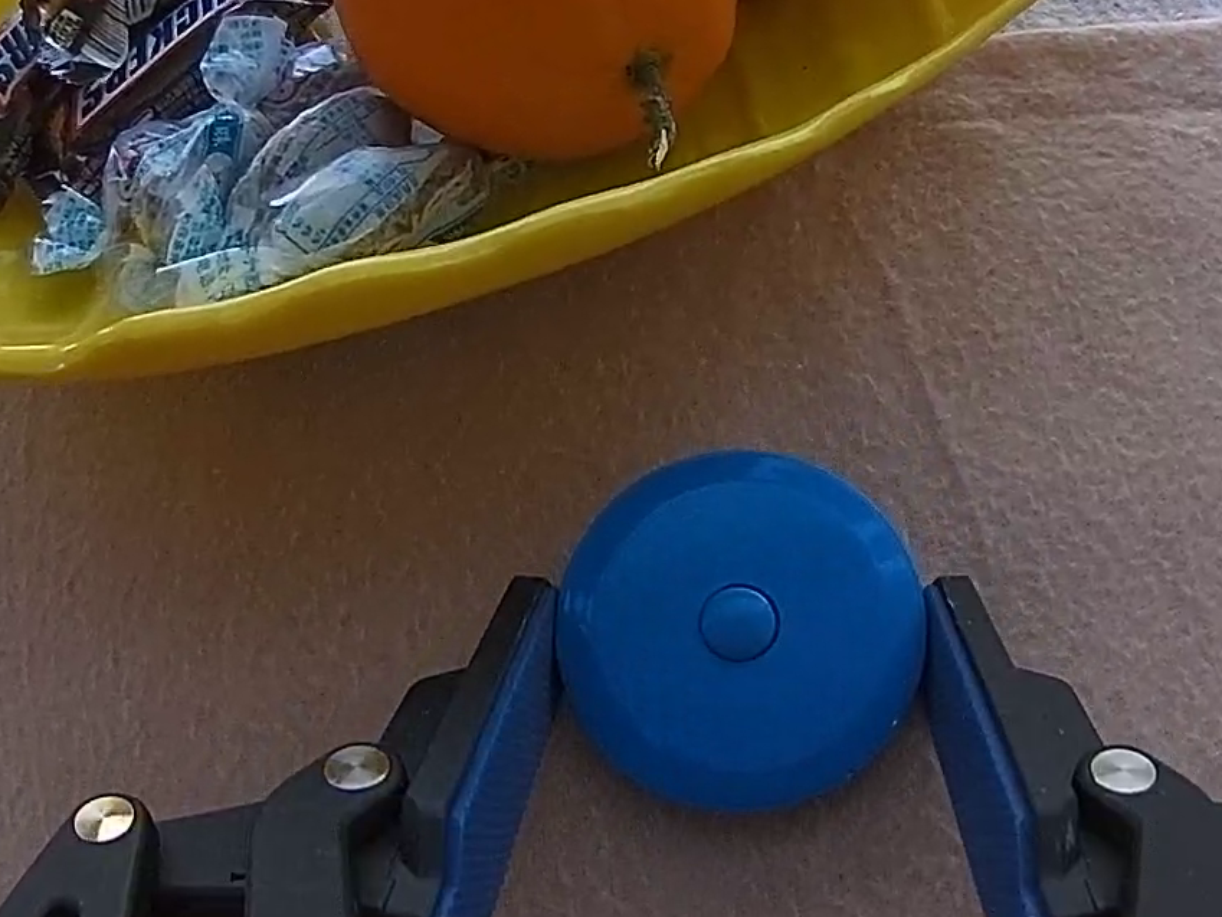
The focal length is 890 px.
1. Check whether the width of the blue disc seen at (736, 613) is under 0.1 meters.
Yep
2. I'd like the distance from the camera to the blue disc seen at (736, 613). (Unit: m)
0.107
